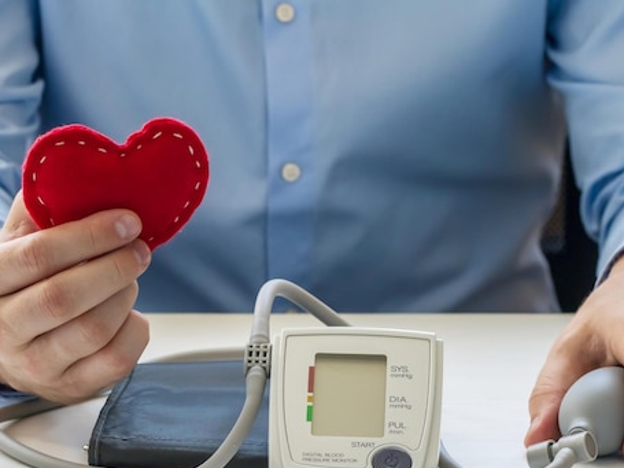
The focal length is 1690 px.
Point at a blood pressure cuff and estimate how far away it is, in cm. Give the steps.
Pixel: (178, 420)
Opposite edges: (96, 422), (268, 420)
Span in pixels = √((268 − 96)² + (422 − 420)²) = 172 px
Real span ≈ 8.4 cm
Depth = focal length × real span ÷ span in pixels = 1690 × 8.4 ÷ 172 = 82.5 cm
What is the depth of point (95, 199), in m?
0.81
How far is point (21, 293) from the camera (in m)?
0.83
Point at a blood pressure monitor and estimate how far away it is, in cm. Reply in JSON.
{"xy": [351, 417], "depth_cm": 75.8}
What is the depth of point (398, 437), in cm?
75.3
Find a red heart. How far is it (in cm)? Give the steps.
Pixel: (118, 176)
Opposite edges: (22, 177), (209, 176)
Span in pixels = √((209 − 22)² + (177 − 176)²) = 187 px
Real span ≈ 8.9 cm
Depth = focal length × real span ÷ span in pixels = 1690 × 8.9 ÷ 187 = 80.4 cm
